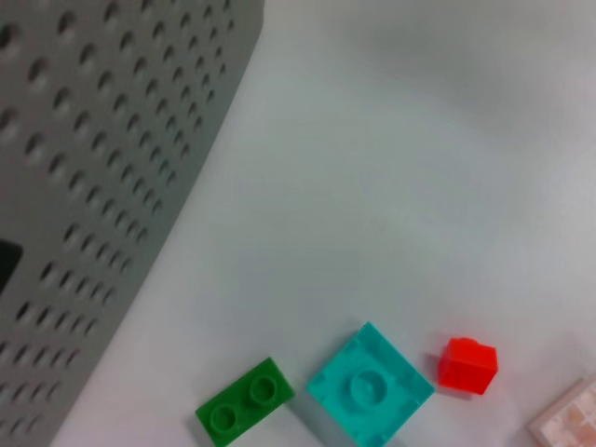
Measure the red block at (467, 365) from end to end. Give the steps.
Actual span: about 1.7 cm
Edges: (462, 390), (474, 341)
Span in the image = sqrt((474 - 462)^2 + (390 - 341)^2) = 50 px
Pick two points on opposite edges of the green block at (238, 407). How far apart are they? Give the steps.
Actual span: about 3.1 cm
Edges: (207, 431), (282, 375)
Span in the image = sqrt((282 - 207)^2 + (431 - 375)^2) = 94 px
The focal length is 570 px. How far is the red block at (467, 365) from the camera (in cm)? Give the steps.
Distance from the camera = focal length * actual span / span in the image = 570 * 1.7 / 50 = 19.4 cm
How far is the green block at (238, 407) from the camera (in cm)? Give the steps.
Distance from the camera = focal length * actual span / span in the image = 570 * 3.1 / 94 = 18.8 cm
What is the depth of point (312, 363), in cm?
20.4
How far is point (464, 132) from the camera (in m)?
0.222
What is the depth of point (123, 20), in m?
0.116
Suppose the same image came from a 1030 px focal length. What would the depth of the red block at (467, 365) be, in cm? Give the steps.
Distance from the camera = focal length * actual span / span in the image = 1030 * 1.7 / 50 = 35.0 cm
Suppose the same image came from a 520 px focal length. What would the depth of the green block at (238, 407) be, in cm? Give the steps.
Distance from the camera = focal length * actual span / span in the image = 520 * 3.1 / 94 = 17.1 cm
